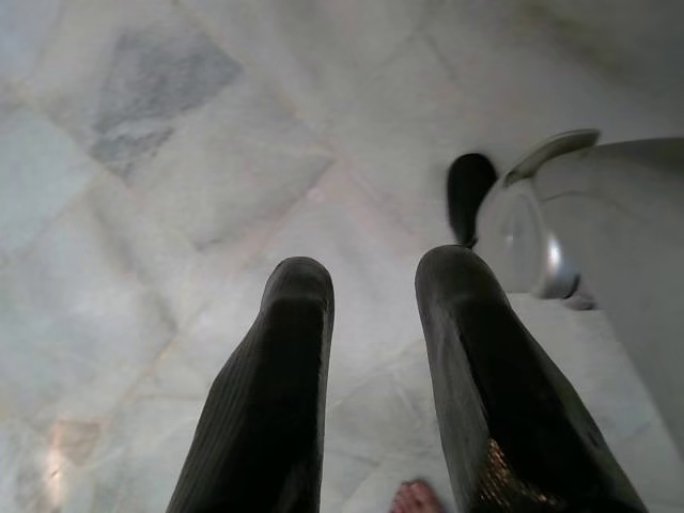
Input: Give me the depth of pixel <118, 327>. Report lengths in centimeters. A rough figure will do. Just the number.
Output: 67
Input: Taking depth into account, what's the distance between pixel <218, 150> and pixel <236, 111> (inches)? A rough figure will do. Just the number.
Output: 2
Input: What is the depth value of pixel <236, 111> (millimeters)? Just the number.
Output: 591
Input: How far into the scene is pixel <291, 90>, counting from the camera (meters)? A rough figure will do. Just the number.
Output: 0.58
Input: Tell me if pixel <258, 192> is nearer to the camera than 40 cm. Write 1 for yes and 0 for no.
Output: 0
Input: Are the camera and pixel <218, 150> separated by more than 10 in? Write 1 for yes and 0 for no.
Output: 1
